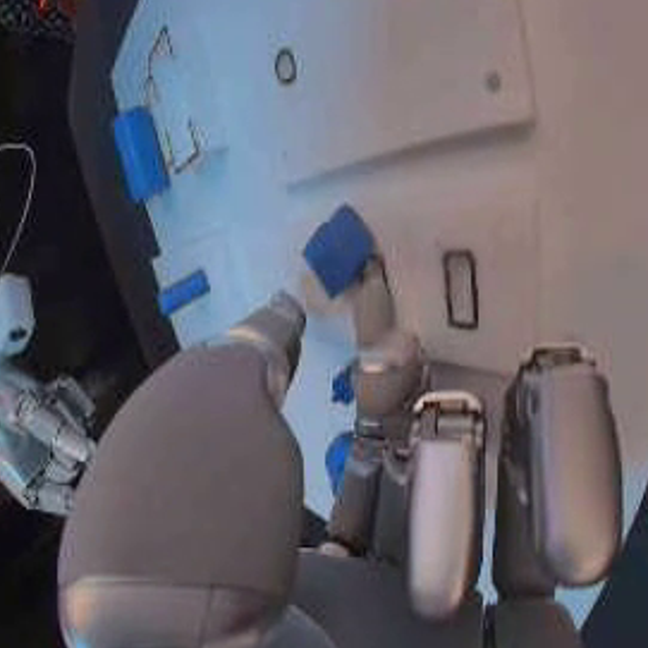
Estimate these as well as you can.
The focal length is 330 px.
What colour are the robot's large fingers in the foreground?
They are grey.

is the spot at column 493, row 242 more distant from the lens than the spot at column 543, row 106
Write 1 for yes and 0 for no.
1

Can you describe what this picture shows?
A robotic hand with grey fingers holds a small blue object over a pale surface that has dark outlines and other blue items on it, with part of another robotic hand at the left.

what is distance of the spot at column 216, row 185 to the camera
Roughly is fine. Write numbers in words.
Nineteen centimetres

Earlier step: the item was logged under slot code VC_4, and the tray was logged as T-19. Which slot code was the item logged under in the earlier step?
Slot code VC_4

